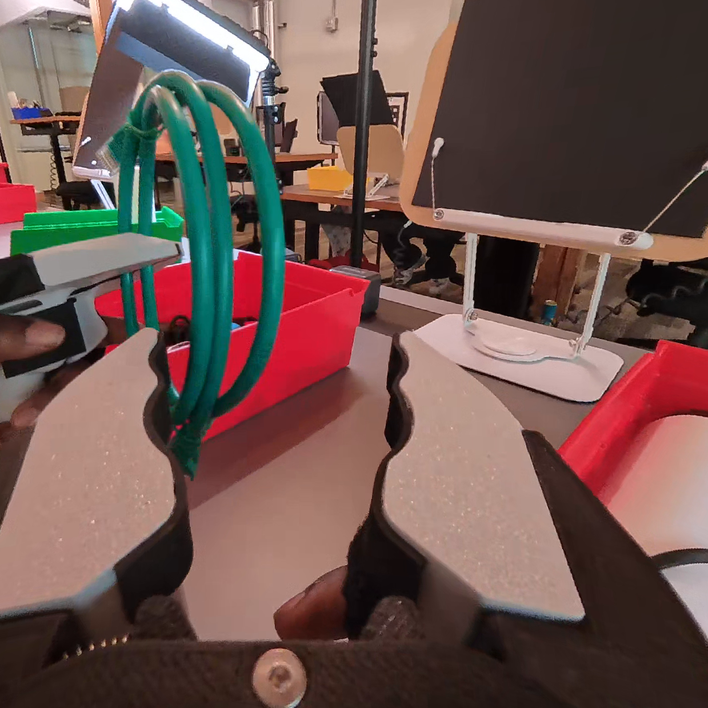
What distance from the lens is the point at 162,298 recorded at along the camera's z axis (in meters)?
0.52

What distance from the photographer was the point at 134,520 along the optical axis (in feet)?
0.22

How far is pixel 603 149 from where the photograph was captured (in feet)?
1.59

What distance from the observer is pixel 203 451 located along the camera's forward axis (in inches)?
14.86

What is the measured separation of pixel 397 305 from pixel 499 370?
24.7 centimetres

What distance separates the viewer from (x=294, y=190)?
2356 mm

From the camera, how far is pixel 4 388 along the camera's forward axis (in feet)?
0.61

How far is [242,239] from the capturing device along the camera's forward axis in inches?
167.78

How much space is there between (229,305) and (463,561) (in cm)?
8.8

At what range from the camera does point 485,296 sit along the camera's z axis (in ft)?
7.56

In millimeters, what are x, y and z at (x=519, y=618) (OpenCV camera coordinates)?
(21, 35, 64)

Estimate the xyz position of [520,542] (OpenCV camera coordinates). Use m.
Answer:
(0.024, 0.028, 0.074)

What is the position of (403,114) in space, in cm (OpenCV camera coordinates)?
(28.0, -152.3, 304.3)

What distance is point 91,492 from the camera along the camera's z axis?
69mm
